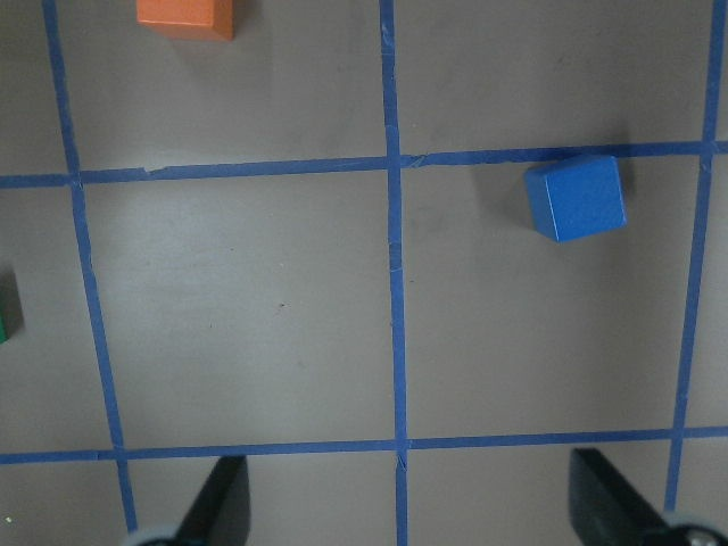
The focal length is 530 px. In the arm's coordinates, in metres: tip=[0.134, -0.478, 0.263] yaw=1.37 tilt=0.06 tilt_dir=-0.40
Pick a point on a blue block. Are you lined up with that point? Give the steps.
Blue block: pixel (575, 193)
Spot straight below the gripper: (385, 289)
Offset right in the picture ≈ 0.128 m
Offset up in the picture ≈ 0.073 m
Picture right, in the arm's axes = (cos(yaw), sin(yaw)) = (cos(1.37), sin(1.37)) = (0.199, 0.980)
Picture up, in the arm's axes = (-sin(yaw), cos(yaw)) = (-0.980, 0.199)
Move = offset right * picture right + offset up * picture up = 0.128 * (0.199, 0.980) + 0.073 * (-0.980, 0.199) = (-0.046, 0.140) m
Target = tip + move = (0.134, -0.478) + (-0.046, 0.140) = (0.088, -0.338) m
Distance to move = sqrt((-0.046)^2 + 0.140^2) = 0.147 m
Lined up (within 0.02 m)? 0.147 >= 0.02, so no
